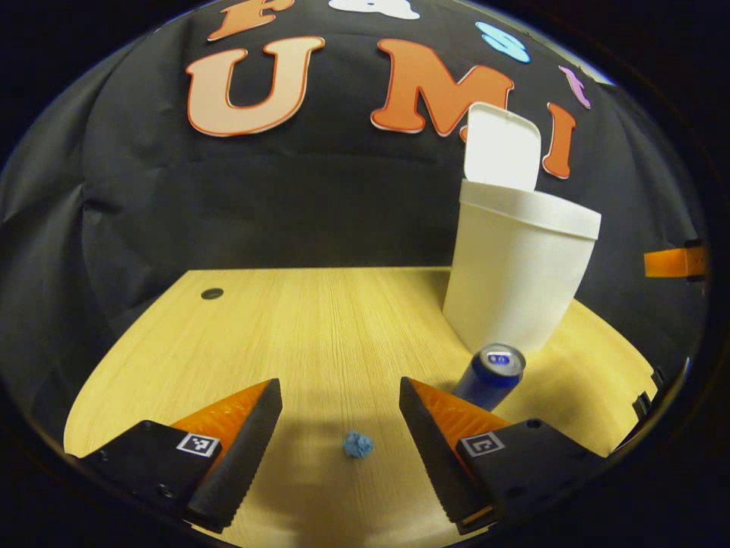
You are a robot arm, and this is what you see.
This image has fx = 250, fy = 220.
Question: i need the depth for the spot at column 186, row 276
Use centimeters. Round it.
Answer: approximately 53 cm

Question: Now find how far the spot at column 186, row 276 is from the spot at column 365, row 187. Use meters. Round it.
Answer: approximately 0.53 m

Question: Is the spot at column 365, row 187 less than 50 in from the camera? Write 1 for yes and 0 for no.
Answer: 1

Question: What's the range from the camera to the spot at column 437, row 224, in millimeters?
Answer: approximately 601 mm

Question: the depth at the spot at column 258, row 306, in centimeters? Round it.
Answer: approximately 45 cm

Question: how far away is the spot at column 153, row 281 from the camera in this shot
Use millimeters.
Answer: approximately 485 mm

